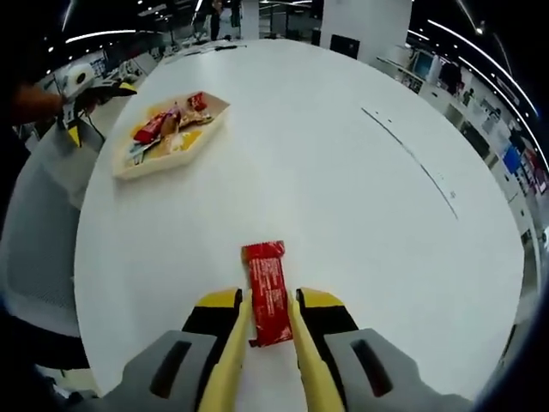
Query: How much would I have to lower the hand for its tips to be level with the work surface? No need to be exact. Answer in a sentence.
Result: The tips are 18 millimeters up.
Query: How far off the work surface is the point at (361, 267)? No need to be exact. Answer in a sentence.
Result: Its height is 0 millimeters.
